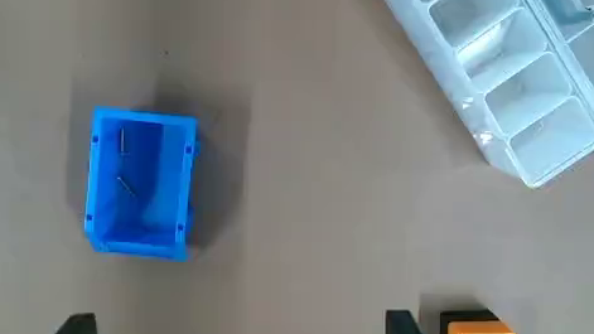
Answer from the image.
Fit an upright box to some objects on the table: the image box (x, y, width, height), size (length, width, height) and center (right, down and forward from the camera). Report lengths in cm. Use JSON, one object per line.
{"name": "blue plastic bin", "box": [84, 107, 113, 154], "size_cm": [17.1, 11.3, 7.6], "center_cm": [-17.6, 2.1, 57.0]}

